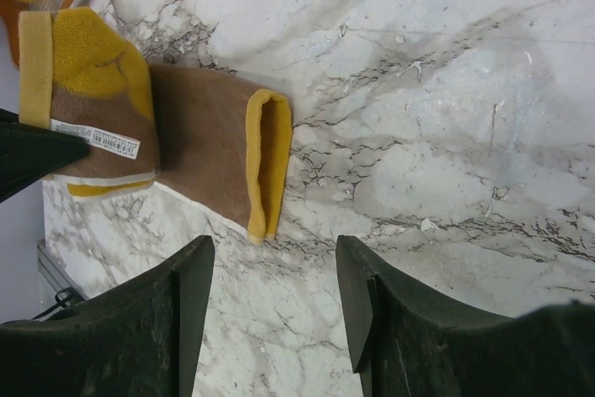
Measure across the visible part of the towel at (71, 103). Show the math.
Real span ~ 8.5 cm
Endpoints: (19, 108), (150, 96)
Span in pixels = sqrt((150 - 19)**2 + (108 - 96)**2) = 132 px
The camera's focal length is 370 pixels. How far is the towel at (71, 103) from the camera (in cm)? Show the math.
Distance = focal length * real span / span in pixels = 370 * 8.5 / 132 = 23.8 cm
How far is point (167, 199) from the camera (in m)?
0.40
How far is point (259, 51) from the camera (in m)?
0.28
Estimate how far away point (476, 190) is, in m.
0.19
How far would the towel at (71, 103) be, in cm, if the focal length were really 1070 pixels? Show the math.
Distance = focal length * real span / span in pixels = 1070 * 8.5 / 132 = 68.9 cm
